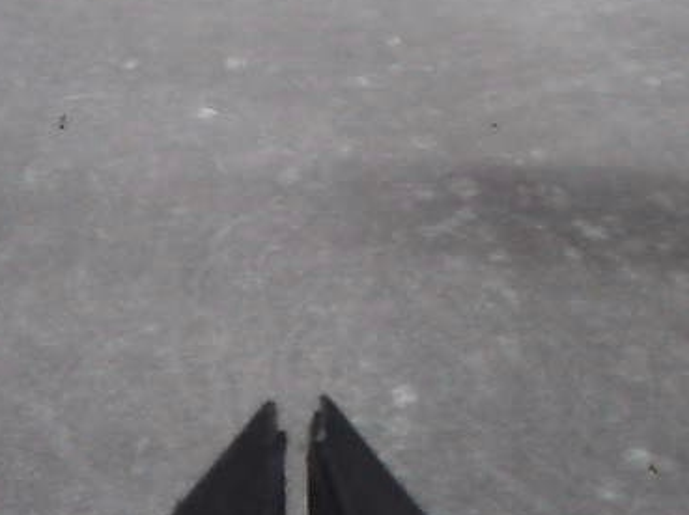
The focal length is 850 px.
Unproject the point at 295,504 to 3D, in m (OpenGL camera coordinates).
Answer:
(-0.007, -0.033, -0.115)

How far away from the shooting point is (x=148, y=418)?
278 mm

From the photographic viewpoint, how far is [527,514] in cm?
26.0

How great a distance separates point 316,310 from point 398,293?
3.6 cm

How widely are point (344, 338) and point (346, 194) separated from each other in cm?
10.6

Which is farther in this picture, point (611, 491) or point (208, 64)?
point (208, 64)

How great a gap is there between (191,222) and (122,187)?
4.6cm

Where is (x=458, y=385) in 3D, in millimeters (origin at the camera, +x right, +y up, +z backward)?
(40, -45, -303)

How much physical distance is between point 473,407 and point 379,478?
197 mm

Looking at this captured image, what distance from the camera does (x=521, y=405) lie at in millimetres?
297

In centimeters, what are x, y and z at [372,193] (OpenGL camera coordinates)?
(1.3, 3.1, -40.9)

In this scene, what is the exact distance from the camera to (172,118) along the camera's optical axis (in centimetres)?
46.0

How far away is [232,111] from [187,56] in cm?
8.4

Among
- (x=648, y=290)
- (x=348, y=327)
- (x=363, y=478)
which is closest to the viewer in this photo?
(x=363, y=478)

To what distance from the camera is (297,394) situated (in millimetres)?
292

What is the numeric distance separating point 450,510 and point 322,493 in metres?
0.167

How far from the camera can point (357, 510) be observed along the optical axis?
0.310 feet

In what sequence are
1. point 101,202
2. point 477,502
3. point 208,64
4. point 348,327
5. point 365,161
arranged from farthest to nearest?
point 208,64
point 365,161
point 101,202
point 348,327
point 477,502

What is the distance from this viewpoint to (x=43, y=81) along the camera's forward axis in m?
0.490

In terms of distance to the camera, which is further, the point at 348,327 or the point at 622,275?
the point at 622,275

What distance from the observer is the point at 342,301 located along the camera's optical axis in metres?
0.337

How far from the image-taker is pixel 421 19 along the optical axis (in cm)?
61.9

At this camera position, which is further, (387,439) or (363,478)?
(387,439)
